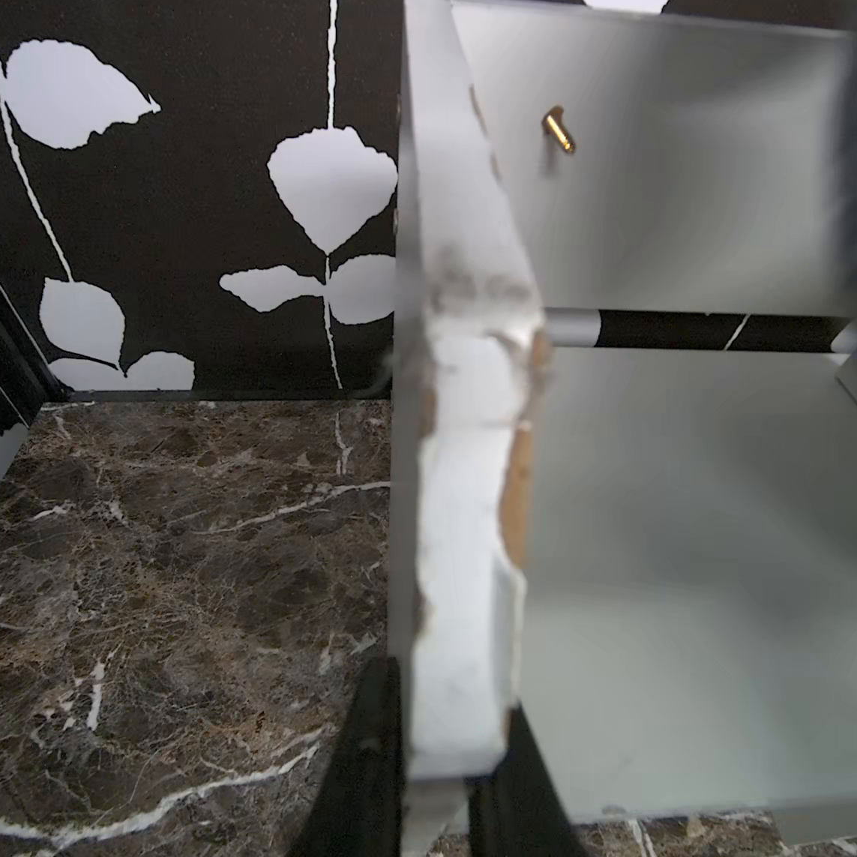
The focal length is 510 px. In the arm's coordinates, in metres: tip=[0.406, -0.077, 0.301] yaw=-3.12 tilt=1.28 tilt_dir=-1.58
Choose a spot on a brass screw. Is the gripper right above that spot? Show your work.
Brass screw: pixel (552, 121)
Going straight down, the gripper lands at: (437, 679)
Offset right in the image ~ 0.025 m
Offset up in the image ~ 0.113 m
Image right, in the arm's axes = (cos(yaw), sin(yaw)) = (cos(-3.12), sin(-3.12)) = (-1.000, -0.022)
Image up, in the arm's axes = (-sin(yaw), cos(yaw)) = (0.022, -1.000)
Move = offset right * image right + offset up * image up = 0.025 * (-1.000, -0.022) + 0.113 * (0.022, -1.000) = (-0.023, -0.114) m
Target = tip + move = (0.406, -0.077) + (-0.023, -0.114) = (0.383, -0.191) m
Distance to move = sqrt((-0.023)**2 + (-0.114)**2) = 0.116 m
Lined up (within 0.02 m)? 0.116 >= 0.02, so no
